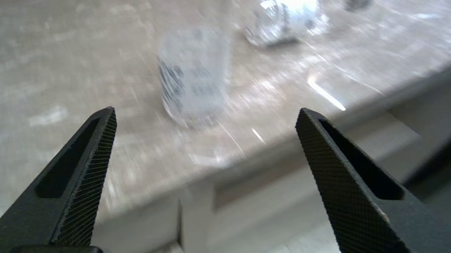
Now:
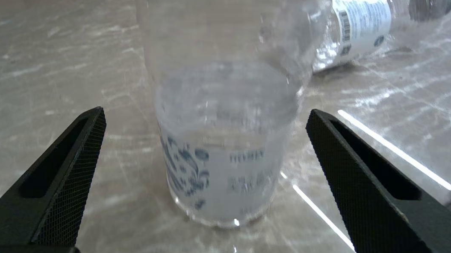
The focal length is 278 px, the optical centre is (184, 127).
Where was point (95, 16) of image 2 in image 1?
out of view
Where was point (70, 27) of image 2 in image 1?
[93, 4]
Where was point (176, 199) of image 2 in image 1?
[166, 109]
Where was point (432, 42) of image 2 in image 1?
[358, 27]
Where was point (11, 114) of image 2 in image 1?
[58, 63]
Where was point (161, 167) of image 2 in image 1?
[158, 95]
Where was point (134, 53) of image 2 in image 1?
[142, 27]
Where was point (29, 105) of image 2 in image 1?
[70, 57]
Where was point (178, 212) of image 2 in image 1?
[167, 117]
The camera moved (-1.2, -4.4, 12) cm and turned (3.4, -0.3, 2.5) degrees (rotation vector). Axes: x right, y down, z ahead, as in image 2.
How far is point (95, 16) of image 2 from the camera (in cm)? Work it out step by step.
Match in image 1: out of view, so can't triangulate
Depth ≈ 38.1 cm
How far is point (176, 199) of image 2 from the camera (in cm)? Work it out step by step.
Match in image 1: (166, 109)
Lens distortion: small
Without the rotation = (166, 109) rotated by (-3.4, 0.3, -2.5) degrees = (167, 126)
Parallax in y = 126 − 199 = -73 px
Pixels from centre = 126 − 127 = -1 px
Depth = (focal length × move down − pixels from centre × move ahead) ÷ parallax = (278 × (-4.4) − (-1) × 12) ÷ (-73) = (-1223.2 − (-12)) ÷ (-73) = -1211.2 ÷ (-73) = 16.6 cm
